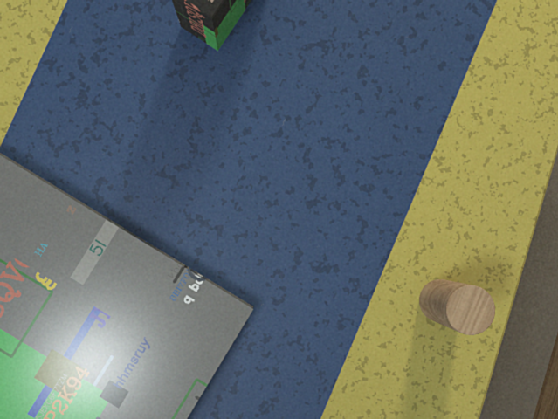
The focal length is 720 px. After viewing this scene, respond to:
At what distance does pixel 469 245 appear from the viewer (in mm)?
495

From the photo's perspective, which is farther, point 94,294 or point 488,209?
point 488,209

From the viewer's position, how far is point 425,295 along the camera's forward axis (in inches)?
18.76

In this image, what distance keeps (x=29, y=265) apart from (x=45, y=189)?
0.165ft

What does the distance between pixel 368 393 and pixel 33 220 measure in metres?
0.251

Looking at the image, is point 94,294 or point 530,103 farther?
point 530,103

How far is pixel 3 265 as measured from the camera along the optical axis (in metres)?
0.463

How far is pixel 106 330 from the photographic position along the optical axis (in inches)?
18.26

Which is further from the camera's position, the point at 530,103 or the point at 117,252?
the point at 530,103

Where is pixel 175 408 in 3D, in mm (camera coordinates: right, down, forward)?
(-67, 129, 463)

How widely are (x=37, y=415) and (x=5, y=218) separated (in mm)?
128

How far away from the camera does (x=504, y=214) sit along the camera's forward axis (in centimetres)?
49.7

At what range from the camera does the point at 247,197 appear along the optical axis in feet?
1.609

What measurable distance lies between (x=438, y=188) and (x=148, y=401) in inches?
9.50

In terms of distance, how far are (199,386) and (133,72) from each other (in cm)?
21.6

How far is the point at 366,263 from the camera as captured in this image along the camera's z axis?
491mm

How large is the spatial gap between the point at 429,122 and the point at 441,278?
0.108 m

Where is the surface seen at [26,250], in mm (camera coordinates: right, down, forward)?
(-163, 26, 464)

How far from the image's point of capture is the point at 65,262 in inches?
18.30

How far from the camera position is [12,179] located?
1.529 ft

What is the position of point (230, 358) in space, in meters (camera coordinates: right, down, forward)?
(-0.032, 0.101, 0.485)
